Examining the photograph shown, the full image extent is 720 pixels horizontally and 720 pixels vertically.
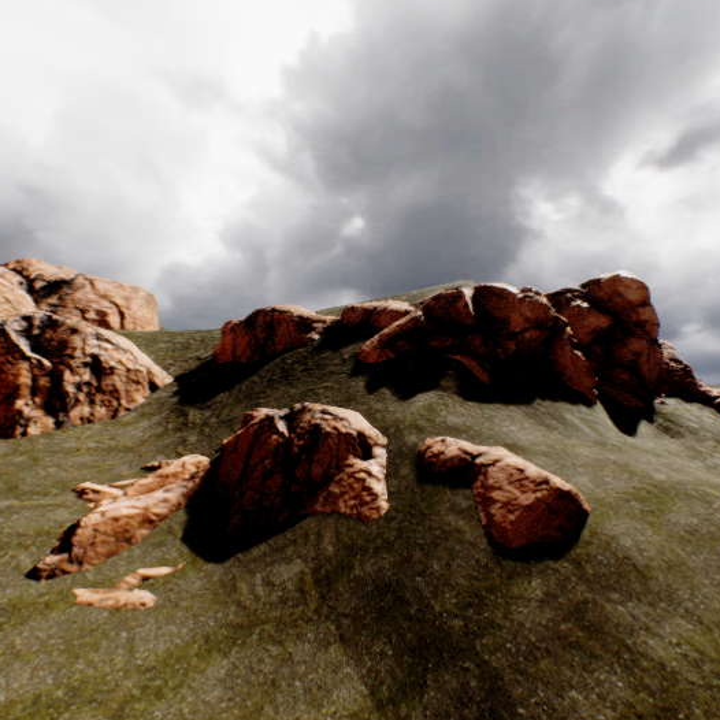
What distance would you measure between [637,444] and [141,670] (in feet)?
60.8

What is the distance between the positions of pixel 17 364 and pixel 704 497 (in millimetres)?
27845

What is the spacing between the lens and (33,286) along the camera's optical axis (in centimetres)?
5120

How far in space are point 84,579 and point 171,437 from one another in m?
8.73

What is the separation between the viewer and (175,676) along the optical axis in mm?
9092

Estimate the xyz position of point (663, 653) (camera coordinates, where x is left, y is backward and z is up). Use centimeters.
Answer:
(-578, -800, -559)

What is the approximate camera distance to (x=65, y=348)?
22.8m

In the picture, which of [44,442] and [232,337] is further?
[232,337]

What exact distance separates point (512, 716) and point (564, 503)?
15.9 ft

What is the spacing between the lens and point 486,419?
52.8 feet

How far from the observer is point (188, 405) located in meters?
23.3

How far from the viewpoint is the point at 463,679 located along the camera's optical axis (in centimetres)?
806

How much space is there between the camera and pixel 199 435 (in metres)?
20.1

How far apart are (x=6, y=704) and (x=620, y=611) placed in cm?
1197

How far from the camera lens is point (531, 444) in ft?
48.7

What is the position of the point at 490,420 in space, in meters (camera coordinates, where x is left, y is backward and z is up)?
(-4.91, -16.06, -2.30)

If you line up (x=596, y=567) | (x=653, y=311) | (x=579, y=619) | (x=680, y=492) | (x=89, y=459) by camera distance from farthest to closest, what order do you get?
1. (x=653, y=311)
2. (x=89, y=459)
3. (x=680, y=492)
4. (x=596, y=567)
5. (x=579, y=619)

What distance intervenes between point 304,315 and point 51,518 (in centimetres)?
1642

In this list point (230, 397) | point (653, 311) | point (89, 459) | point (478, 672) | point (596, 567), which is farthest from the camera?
point (653, 311)

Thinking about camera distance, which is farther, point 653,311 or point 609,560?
point 653,311

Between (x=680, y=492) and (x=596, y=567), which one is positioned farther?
(x=680, y=492)

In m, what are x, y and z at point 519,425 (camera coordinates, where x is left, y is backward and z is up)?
(-6.01, -16.09, -2.47)

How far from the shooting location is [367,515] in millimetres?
12388
